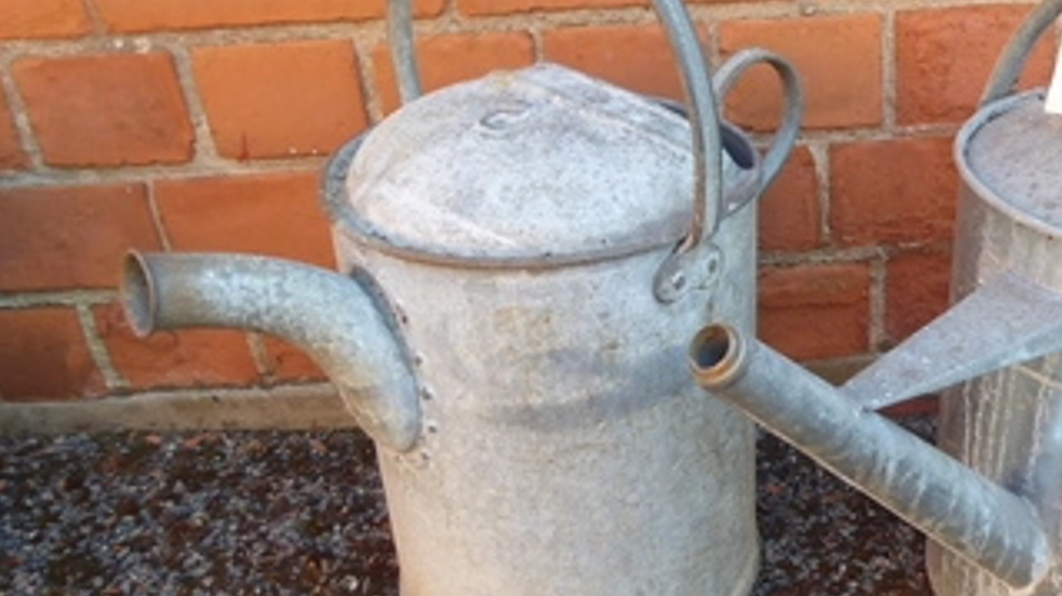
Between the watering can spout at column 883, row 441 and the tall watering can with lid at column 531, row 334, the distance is 19.1 cm.
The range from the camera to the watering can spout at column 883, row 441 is 84.7 cm.
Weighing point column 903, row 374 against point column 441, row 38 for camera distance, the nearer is point column 903, row 374.
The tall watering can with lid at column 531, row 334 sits 89.3 cm from the camera.
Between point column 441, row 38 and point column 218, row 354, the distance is 29.8 cm.
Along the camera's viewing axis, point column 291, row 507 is 116.8 cm out.
